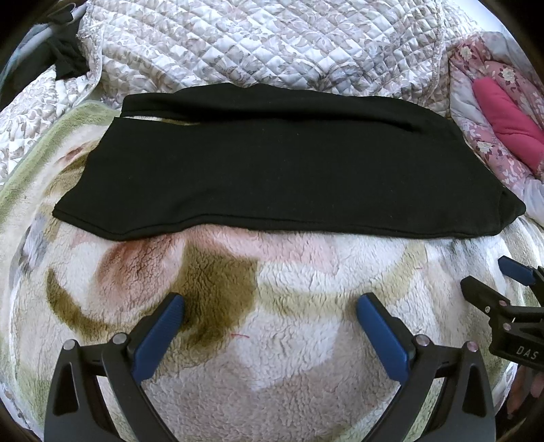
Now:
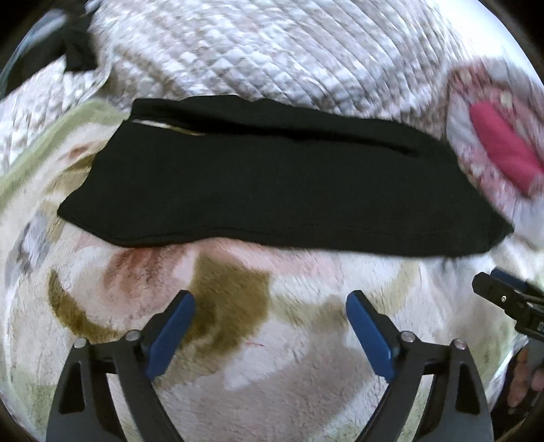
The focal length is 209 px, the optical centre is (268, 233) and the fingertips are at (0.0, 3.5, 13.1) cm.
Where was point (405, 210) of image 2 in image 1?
[409, 188]
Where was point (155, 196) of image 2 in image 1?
[147, 188]
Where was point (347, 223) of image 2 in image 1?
[344, 203]
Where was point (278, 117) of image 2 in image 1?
[273, 100]
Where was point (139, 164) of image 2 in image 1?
[131, 158]
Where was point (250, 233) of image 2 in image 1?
[241, 218]
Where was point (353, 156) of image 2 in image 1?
[352, 134]
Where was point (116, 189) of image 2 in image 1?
[109, 185]
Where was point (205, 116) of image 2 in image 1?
[198, 105]
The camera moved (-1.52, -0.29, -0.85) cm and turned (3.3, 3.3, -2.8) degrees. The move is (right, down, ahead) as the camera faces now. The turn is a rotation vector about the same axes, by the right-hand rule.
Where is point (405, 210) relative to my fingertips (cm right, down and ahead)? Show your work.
In image 1: (409, 188)
Lens distortion: large, but it mostly cancels out here
Without the rotation = (409, 188) rotated by (-3.3, -3.3, 2.8) degrees = (393, 208)
Shift in x = 393 - 405 = -12 px
Pixels from centre = 393 - 268 = 125 px
Depth = (focal length * move right - pixels from centre * move ahead) / shift = (209 * (-1.52) - 125 * (-0.85)) / (-12) = (-317.68 - (-106.25)) / (-12) = -211.43 / (-12) = 17.6 cm
Right of the camera ≈ 13.7 cm
Down from the camera ≈ -2.3 cm
From the fingertips = (right, down, depth) - fingertips = (13.7, -2.3, 17.6) - (0.0, 3.5, 13.1) = (13.7, -5.8, 4.5) cm
If I closed now, would that point be between the fingertips? no
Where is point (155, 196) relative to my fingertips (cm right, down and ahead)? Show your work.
In image 1: (147, 188)
Lens distortion: too large to triangulate
Depth by eye ≈ 15.7 cm
Right of the camera ≈ -9.6 cm
Down from the camera ≈ -3.2 cm
From the fingertips = (right, down, depth) - fingertips = (-9.6, -3.2, 15.7) - (0.0, 3.5, 13.1) = (-9.6, -6.7, 2.6) cm
If I closed now, would that point be between the fingertips? no
